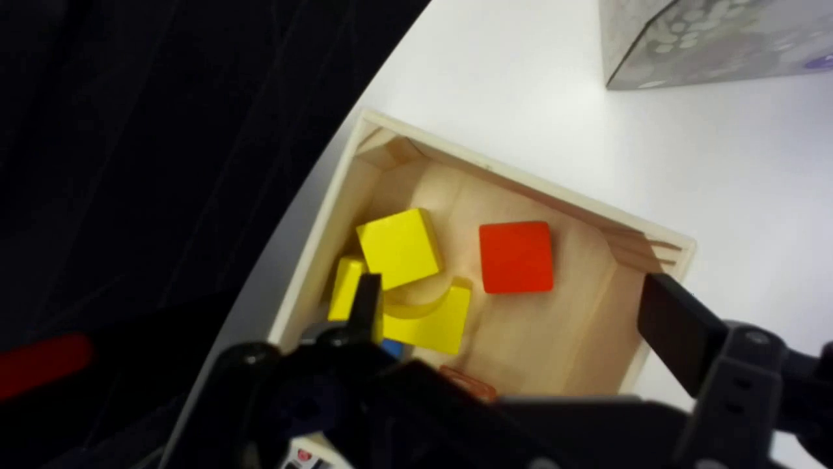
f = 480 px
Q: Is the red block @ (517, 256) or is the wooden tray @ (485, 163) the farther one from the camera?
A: red block
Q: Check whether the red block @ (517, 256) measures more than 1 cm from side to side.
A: Yes
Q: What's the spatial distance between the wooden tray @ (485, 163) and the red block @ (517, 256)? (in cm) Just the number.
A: 4.9
